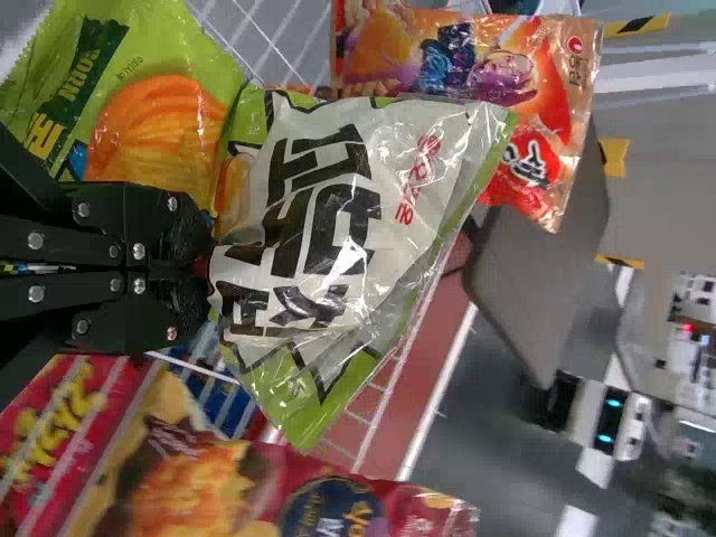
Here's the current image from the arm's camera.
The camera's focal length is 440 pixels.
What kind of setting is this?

It is an indoor space with a grey floor, where wire racks or baskets are set up among equipment.

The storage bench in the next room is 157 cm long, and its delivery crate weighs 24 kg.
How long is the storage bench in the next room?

The storage bench is 157 cm long.

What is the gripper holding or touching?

The black gripper is holding a shiny green and white snack bag with large black lettering.

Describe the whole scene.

A black gripper reaches in from the left side of a sideways view and grips a green and white snack bag. Other colourful snack packages, including orange and red ones, are around it near white wire grids. A grey floor, yellow and black striped tape and some blurry equipment are in the background.

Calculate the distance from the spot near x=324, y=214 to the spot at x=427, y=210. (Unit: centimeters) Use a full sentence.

As the crow flies, the spot near x=324, y=214 to the spot at x=427, y=210 is 4.5 centimetres.

